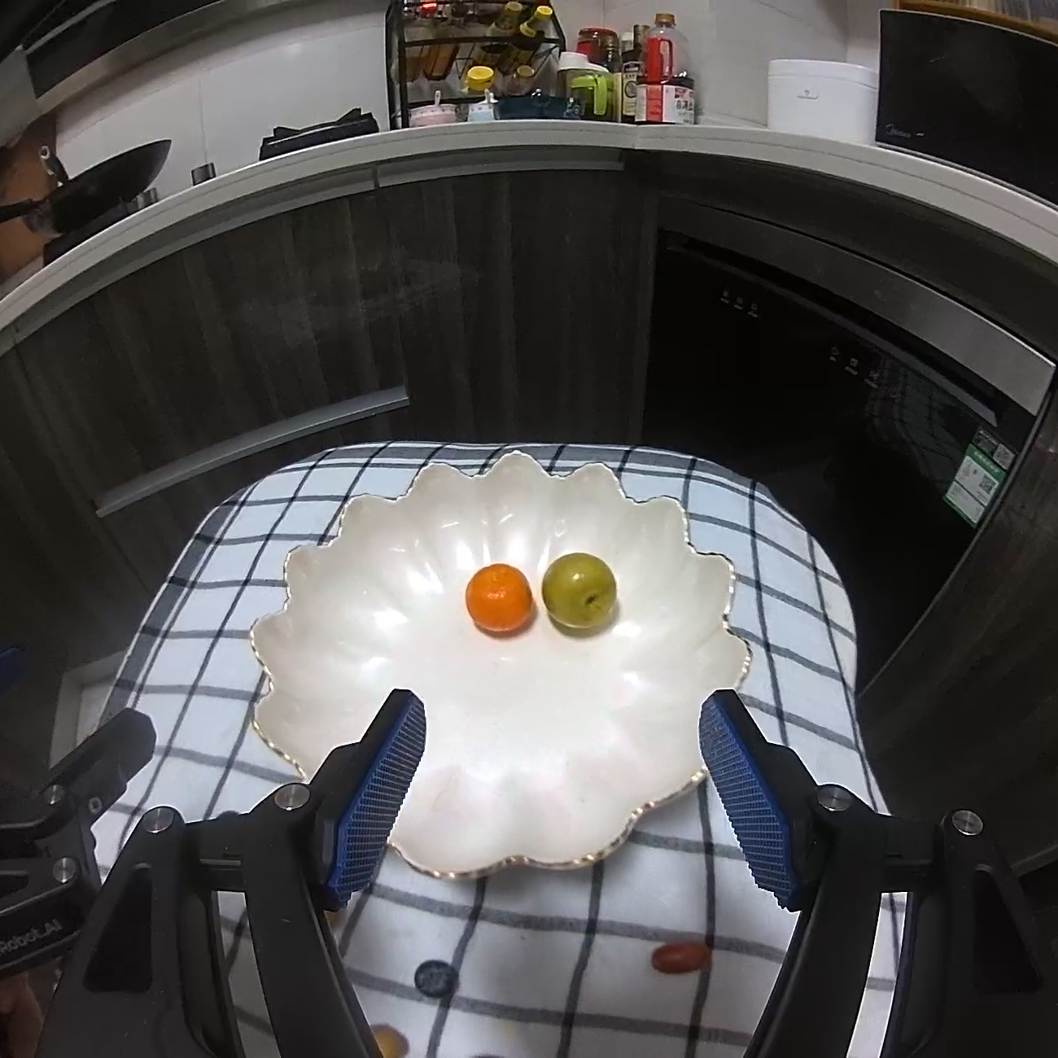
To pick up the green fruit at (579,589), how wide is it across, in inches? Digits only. 1.8
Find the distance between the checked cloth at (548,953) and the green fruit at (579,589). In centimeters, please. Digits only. 21.0
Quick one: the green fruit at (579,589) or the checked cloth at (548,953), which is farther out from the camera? green fruit
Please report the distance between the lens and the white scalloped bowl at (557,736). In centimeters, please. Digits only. 27.8
